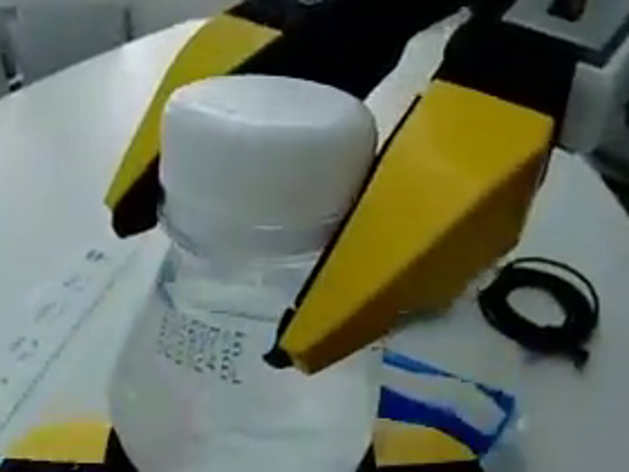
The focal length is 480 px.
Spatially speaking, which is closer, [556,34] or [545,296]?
[556,34]

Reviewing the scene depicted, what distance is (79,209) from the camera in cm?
49.9

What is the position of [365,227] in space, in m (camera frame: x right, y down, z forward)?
(0.007, -0.001, 0.068)

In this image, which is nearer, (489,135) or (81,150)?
(489,135)

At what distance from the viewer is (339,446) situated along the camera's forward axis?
0.083m

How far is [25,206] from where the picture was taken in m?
0.501

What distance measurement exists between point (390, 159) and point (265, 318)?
0.031 meters

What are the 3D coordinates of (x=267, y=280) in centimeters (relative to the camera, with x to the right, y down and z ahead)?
(-0.7, 0.7, 7.2)

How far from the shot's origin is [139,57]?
3.802ft

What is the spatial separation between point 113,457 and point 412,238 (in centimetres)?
7.4

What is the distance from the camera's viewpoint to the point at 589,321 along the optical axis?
354 mm

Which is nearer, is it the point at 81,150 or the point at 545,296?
the point at 545,296

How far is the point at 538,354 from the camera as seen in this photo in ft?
1.095

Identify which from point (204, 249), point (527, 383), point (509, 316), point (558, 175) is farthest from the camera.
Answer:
point (558, 175)

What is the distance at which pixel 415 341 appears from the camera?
13.78 inches

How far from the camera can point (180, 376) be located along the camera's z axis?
77 millimetres

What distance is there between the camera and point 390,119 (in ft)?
2.534

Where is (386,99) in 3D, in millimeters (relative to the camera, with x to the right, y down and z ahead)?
(141, -259, 879)

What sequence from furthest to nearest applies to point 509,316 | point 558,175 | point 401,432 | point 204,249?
point 558,175 → point 509,316 → point 401,432 → point 204,249

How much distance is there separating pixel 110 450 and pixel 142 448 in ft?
0.034

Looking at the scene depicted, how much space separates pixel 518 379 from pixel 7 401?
370mm

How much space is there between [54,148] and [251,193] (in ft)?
2.331

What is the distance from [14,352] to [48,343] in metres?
0.030
